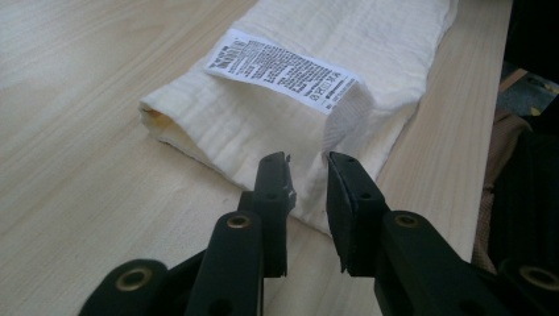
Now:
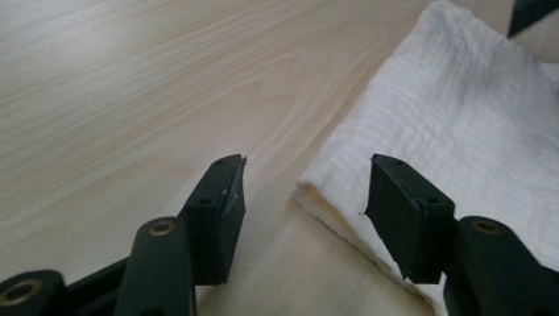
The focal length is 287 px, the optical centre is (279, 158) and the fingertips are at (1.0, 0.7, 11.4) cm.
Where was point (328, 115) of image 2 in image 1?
[196, 36]
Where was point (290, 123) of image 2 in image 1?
[157, 46]
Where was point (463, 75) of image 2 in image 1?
out of view
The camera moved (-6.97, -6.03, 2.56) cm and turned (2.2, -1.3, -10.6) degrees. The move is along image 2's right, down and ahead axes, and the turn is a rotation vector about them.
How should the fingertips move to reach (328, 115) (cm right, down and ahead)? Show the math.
Same point in image 1: (196, 36)
Lens distortion: small
With the camera's turn undone = (196, 36) rotated by (-2.2, 1.3, 10.6) degrees = (227, 37)
Disparity in x = 227 − 328 = -101 px
Pixels from centre = 227 − 279 = -52 px
Depth = (focal length × move right − pixels from centre × move ahead) ÷ disparity = (287 × (-6.97) − (-52) × 2.56) ÷ (-101) = (-2000.39 − (-133.12)) ÷ (-101) = -1867.27 ÷ (-101) = 18.5 cm
Right of the camera = (x − centre x) × depth ÷ focal length = (328 − 279) × 18.5 ÷ 287 = 3.2 cm
Down from the camera = (y − centre y) × depth ÷ focal length = (115 − 158) × 18.5 ÷ 287 = -2.8 cm
From the fingertips = (right, down, depth) − fingertips = (3.2, -2.8, 18.5) − (1.0, 0.7, 11.4) = (2.2, -3.5, 7.1) cm
Would the fingertips close on that exact spot? no
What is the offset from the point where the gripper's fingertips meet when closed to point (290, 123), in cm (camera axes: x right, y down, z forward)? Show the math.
Same point in image 1: (157, 46)
Lens distortion: small
With the camera's turn undone = (157, 46) rotated by (-2.2, 1.3, 10.6) degrees = (187, 40)
Disparity in x = 187 − 290 = -103 px
Pixels from centre = 187 − 279 = -92 px
Depth = (focal length × move right − pixels from centre × move ahead) ÷ disparity = (287 × (-6.97) − (-92) × 2.56) ÷ (-103) = (-2000.39 − (-235.52)) ÷ (-103) = -1764.87 ÷ (-103) = 17.1 cm
Right of the camera = (x − centre x) × depth ÷ focal length = (290 − 279) × 17.1 ÷ 287 = 0.7 cm
Down from the camera = (y − centre y) × depth ÷ focal length = (123 − 158) × 17.1 ÷ 287 = -2.1 cm
From the fingertips = (right, down, depth) − fingertips = (0.7, -2.1, 17.1) − (1.0, 0.7, 11.4) = (-0.3, -2.8, 5.7) cm
Would the fingertips close on that exact spot? no
